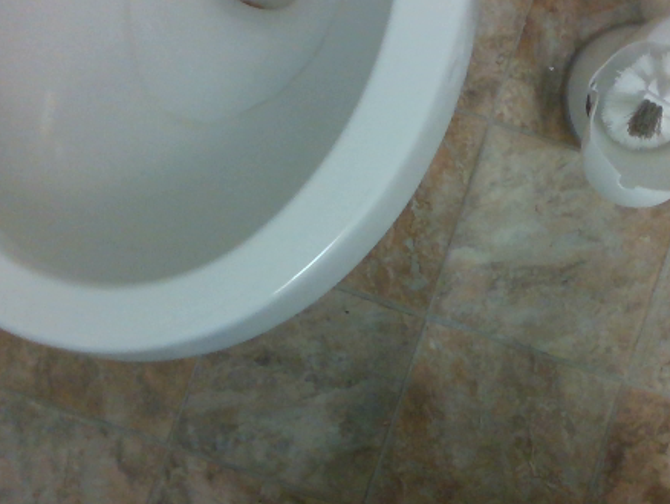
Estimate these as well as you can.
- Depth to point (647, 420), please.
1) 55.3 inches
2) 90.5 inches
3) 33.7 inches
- 3
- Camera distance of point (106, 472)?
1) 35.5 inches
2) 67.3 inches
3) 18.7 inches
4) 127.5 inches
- 1
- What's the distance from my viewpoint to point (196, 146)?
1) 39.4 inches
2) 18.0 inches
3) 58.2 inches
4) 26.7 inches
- 4
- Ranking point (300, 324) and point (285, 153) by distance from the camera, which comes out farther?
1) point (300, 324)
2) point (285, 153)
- 1
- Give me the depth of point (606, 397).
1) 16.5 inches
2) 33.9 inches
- 2
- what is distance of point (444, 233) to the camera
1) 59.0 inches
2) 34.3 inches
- 2
